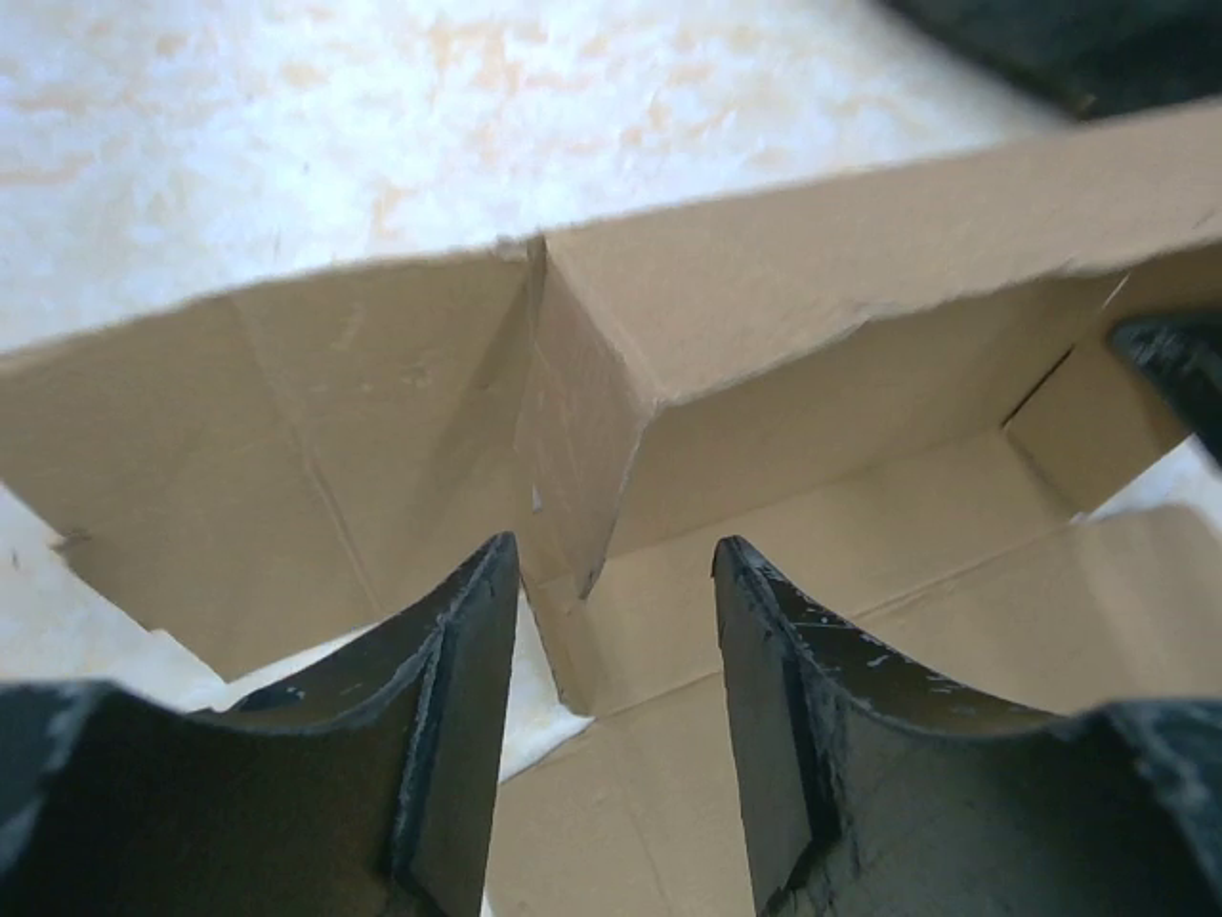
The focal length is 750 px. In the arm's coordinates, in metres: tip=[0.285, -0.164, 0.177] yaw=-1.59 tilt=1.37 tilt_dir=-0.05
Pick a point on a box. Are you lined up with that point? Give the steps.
Box: pixel (854, 373)
Spot straight below the gripper: (569, 706)
Error right in the image: about 0.096 m
Error up in the image: about 0.106 m
Image right, in the arm's axes = (cos(yaw), sin(yaw)) = (cos(-1.59), sin(-1.59)) = (-0.019, -1.000)
Image up, in the arm's axes = (-sin(yaw), cos(yaw)) = (1.000, -0.019)
Move = error right * image right + error up * image up = 0.096 * (-0.019, -1.000) + 0.106 * (1.000, -0.019) = (0.104, -0.098) m
New position = tip + move = (0.285, -0.164) + (0.104, -0.098) = (0.389, -0.262) m
Distance to move = sqrt(0.104^2 + (-0.098)^2) = 0.143 m
Lined up (within 0.02 m)? 0.143 >= 0.02, so no
